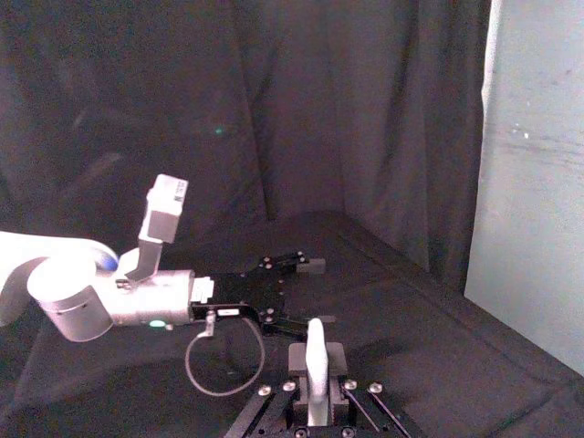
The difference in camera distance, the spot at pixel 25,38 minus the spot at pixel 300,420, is 0.491 m.
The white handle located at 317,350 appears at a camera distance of 0.142 m.
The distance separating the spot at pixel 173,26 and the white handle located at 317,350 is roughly 0.697 m.
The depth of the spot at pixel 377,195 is 0.880 m.
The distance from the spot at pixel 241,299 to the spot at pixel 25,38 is 0.614 m.
